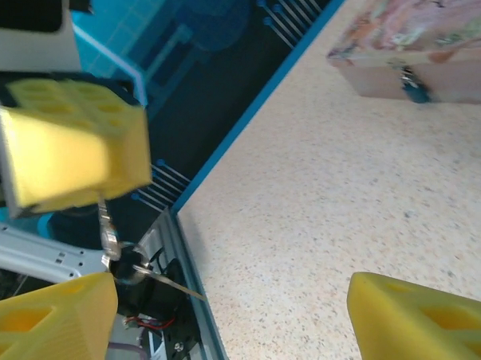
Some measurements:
Someone who gets it right says the padlock is on which side of the gripper in the camera view, left or right?
Answer: Right.
Suppose someone pokes the padlock so it slides right in the picture; does it go away from the centre or toward the centre of the frame?
Answer: Away from the centre.
